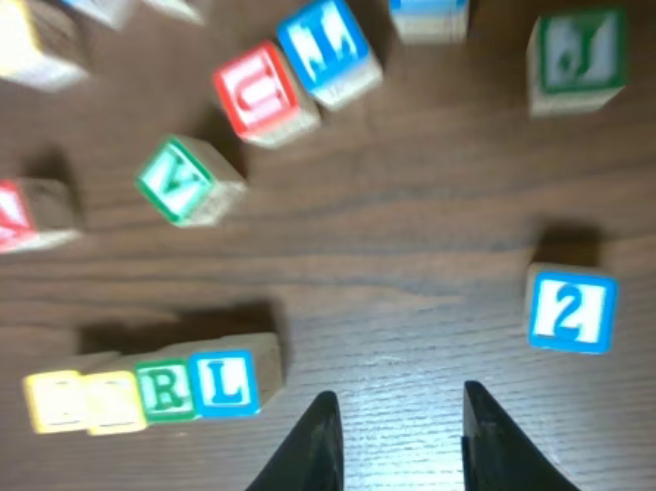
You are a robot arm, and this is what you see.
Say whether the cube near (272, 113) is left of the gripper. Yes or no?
Yes
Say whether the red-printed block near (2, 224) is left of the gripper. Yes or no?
Yes
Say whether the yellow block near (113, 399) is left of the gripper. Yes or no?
Yes
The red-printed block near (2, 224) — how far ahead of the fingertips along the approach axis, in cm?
13.9
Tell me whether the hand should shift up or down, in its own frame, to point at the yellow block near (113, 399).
down
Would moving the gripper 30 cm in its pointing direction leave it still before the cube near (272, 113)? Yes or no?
No
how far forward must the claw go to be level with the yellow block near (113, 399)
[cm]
10.3
